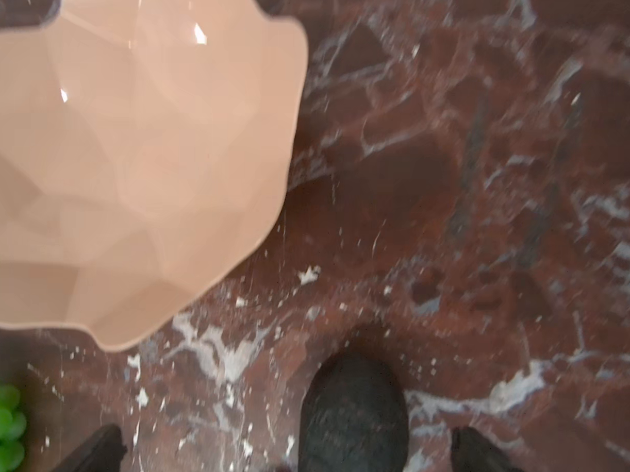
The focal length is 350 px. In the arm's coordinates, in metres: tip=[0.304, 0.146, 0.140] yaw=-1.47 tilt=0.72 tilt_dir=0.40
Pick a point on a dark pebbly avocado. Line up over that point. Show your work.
Dark pebbly avocado: pixel (354, 411)
Where the gripper would land: (321, 385)
Error right in the image ~ 0.016 m
Error up in the image ~ -0.010 m
Image right, in the arm's axes = (cos(yaw), sin(yaw)) = (cos(-1.47), sin(-1.47)) = (0.101, -0.995)
Image up, in the arm's axes = (-sin(yaw), cos(yaw)) = (0.995, 0.101)
Move = error right * image right + error up * image up = 0.016 * (0.101, -0.995) + (-0.010) * (0.995, 0.101) = (-0.008, -0.017) m
Goal = tip + move = (0.304, 0.146) + (-0.008, -0.017) = (0.296, 0.129) m
Length of the move = sqrt((-0.008)**2 + (-0.017)**2) = 0.019 m
Already lined up (within 0.02 m)? 0.019 < 0.02, so yes
